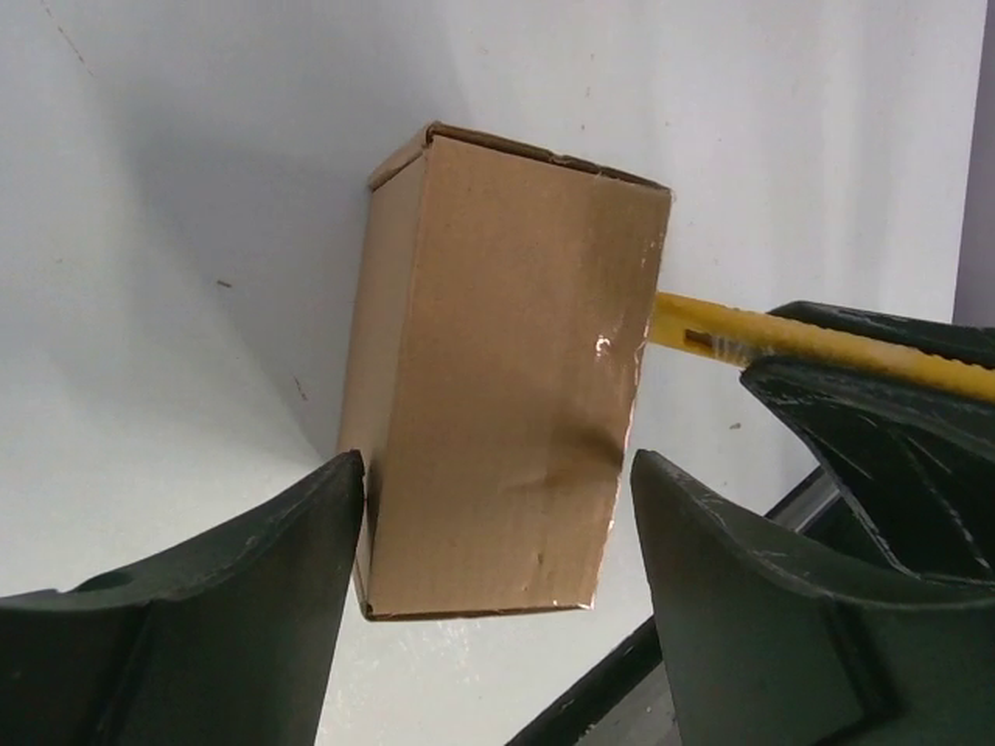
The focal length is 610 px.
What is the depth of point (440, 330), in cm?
13.2
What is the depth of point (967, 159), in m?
0.548
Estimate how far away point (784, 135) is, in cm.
36.3
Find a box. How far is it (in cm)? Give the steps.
Location: (509, 271)
Endpoints: (443, 616), (528, 147)
Size in pixels = sqrt((528 - 443)**2 + (616 - 147)**2) = 477 px
Real size ~ 11.2 cm
Distance = focal length * real size / size in pixels = 610 * 11.2 / 477 = 14.3 cm
